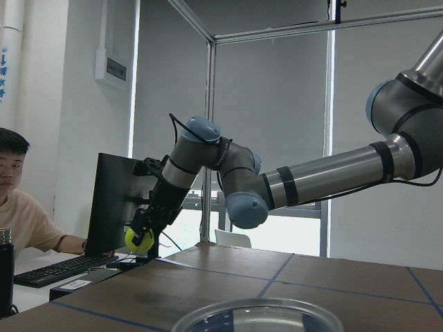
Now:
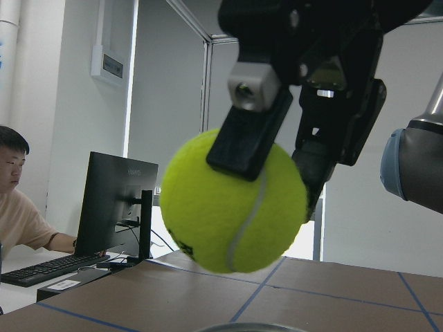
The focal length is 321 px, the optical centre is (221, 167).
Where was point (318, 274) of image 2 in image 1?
[326, 270]
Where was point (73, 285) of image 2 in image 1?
[84, 284]
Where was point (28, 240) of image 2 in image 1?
[37, 242]
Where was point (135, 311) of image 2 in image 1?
[147, 308]
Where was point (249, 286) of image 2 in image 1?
[259, 283]
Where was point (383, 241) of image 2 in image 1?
[391, 237]
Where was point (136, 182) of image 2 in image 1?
[143, 183]
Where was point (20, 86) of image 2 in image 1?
[25, 91]
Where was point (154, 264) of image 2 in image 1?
[164, 263]
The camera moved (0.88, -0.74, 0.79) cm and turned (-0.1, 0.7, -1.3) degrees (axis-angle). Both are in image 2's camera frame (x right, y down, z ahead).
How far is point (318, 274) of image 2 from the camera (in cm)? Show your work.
Match in image 1: (326, 270)
Lens distortion: small
Without the rotation = (326, 270) rotated by (0.1, -0.7, 1.3) degrees = (319, 271)
Shift in y = 271 - 274 = -3 px, too small to triangulate
Depth ≈ 103.9 cm
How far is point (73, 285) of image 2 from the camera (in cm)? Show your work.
Match in image 1: (84, 284)
Lens distortion: small
Without the rotation = (84, 284) rotated by (0.1, -0.7, 1.3) degrees = (77, 281)
Shift in x = 77 - 73 = 4 px, too small to triangulate
Depth ≈ 89.1 cm
